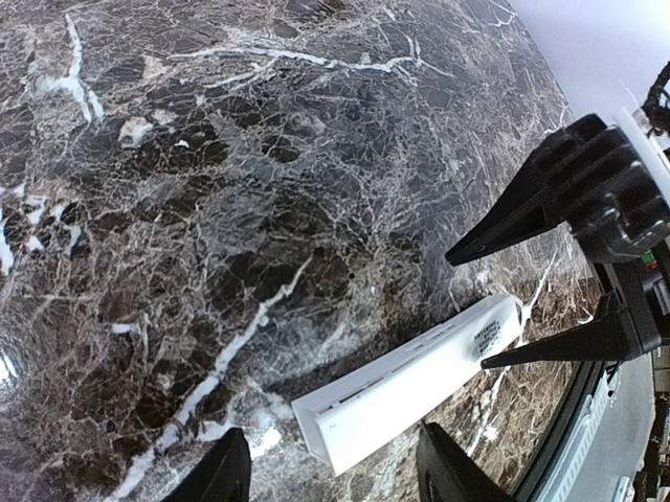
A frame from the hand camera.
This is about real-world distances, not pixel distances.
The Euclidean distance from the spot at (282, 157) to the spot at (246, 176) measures 2.2 centimetres.
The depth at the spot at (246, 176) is 15.8 centimetres.
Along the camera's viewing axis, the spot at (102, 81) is 12.8 centimetres out.
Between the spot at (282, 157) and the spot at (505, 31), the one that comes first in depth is the spot at (282, 157).
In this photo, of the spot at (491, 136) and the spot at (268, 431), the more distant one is the spot at (491, 136).
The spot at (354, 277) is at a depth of 17.7 centimetres.
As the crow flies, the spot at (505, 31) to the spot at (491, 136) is 24.4 centimetres.
